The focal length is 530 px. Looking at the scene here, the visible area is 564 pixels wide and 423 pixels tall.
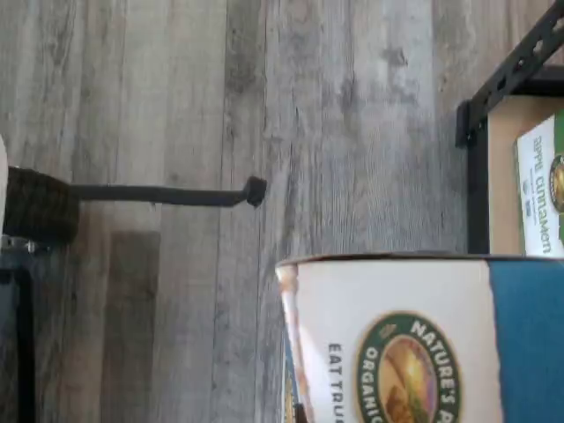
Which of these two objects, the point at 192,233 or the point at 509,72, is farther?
the point at 192,233

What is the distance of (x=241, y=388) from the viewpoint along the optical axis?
0.574 metres

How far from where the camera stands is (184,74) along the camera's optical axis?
2.094 feet

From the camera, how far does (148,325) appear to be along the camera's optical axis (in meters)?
0.588

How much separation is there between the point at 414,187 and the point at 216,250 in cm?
23.8

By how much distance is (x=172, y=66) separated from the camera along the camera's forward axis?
64.0cm

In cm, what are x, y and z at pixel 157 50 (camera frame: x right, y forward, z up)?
(-15.9, 64.4, 20.5)

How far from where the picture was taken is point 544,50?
0.414 meters

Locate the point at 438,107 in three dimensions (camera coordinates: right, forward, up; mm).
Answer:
(174, 624, 134)

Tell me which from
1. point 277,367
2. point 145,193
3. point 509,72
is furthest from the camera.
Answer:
point 145,193

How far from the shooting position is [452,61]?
634mm

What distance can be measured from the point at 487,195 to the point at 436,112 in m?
0.140

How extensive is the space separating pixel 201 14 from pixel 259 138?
17.3cm

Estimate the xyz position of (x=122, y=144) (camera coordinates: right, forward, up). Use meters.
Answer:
(-0.196, 0.626, 0.090)

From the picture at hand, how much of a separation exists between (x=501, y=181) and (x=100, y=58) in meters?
0.479

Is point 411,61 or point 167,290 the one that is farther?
point 411,61

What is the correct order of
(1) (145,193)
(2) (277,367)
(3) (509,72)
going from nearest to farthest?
(3) (509,72) → (2) (277,367) → (1) (145,193)

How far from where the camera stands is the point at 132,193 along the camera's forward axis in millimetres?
615

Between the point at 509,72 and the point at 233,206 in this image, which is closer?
the point at 509,72

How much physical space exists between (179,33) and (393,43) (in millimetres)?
258

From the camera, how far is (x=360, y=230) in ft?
1.972

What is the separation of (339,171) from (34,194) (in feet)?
1.043

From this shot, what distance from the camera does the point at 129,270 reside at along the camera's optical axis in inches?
23.60
